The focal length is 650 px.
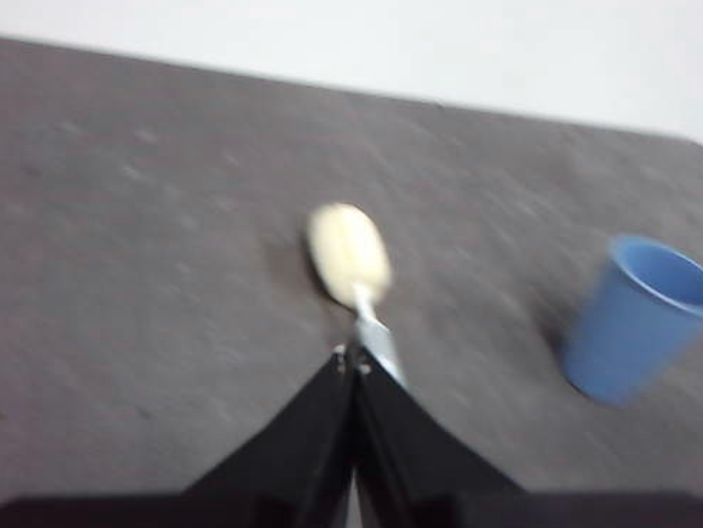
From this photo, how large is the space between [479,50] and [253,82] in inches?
12.48

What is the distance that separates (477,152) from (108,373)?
0.56m

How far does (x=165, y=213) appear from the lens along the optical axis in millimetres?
528

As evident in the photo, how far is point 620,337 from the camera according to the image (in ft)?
1.51

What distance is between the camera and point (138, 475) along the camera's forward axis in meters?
0.34

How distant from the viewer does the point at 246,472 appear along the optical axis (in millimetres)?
85

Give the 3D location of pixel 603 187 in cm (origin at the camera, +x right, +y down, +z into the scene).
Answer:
(32.8, -10.0, 84.8)

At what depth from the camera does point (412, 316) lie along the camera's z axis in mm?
516

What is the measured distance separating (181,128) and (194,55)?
0.552 feet

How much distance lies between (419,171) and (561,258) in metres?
0.18

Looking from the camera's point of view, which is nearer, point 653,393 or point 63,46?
point 653,393

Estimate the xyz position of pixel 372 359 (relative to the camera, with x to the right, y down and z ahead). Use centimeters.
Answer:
(0.4, 1.8, 12.6)

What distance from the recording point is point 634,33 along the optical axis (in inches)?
36.72

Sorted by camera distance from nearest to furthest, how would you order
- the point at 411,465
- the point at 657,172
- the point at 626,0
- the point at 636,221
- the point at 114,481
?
the point at 411,465, the point at 114,481, the point at 636,221, the point at 626,0, the point at 657,172

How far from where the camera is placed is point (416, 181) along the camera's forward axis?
707 mm

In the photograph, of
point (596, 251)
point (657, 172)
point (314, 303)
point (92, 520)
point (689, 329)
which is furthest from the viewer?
point (657, 172)

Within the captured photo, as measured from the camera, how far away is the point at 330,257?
486 mm

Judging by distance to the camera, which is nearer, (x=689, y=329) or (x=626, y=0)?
(x=689, y=329)

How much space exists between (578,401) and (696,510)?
0.47 m

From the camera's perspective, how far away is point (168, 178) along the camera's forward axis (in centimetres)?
57.0

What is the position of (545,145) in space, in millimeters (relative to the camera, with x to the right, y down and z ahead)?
(273, -167, 911)

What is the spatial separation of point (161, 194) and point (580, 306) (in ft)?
1.27

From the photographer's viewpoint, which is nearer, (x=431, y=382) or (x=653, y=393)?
(x=431, y=382)
